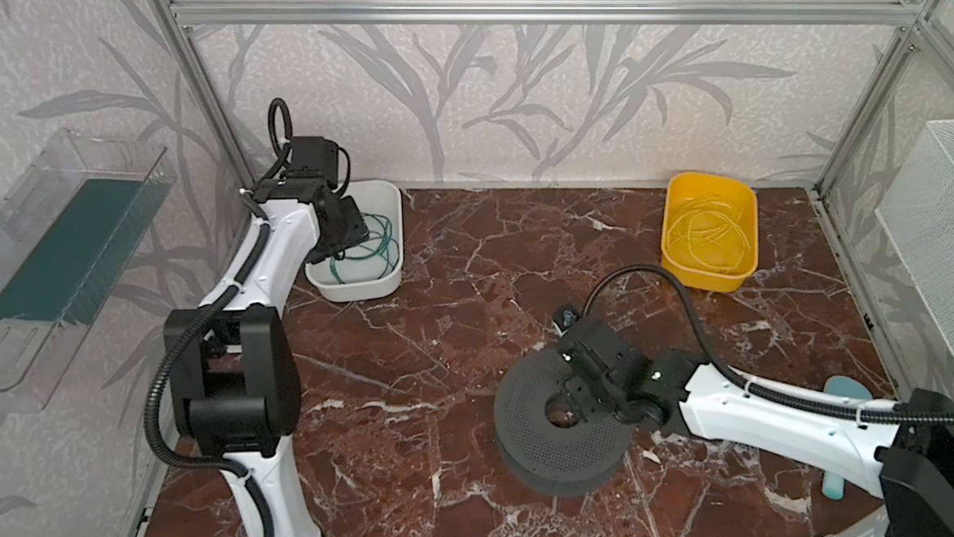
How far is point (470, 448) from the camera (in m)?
0.895
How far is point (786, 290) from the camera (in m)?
1.080
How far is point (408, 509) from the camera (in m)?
0.838
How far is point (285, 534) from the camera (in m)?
0.605
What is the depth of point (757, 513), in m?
0.838
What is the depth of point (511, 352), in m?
0.999
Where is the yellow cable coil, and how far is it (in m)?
(713, 231), 1.135 m
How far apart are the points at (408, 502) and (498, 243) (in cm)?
48.6
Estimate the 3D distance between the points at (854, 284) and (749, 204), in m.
0.238
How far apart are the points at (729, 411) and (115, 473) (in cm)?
84.5
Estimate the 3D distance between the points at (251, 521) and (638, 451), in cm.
53.5
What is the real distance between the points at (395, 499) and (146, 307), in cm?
48.6
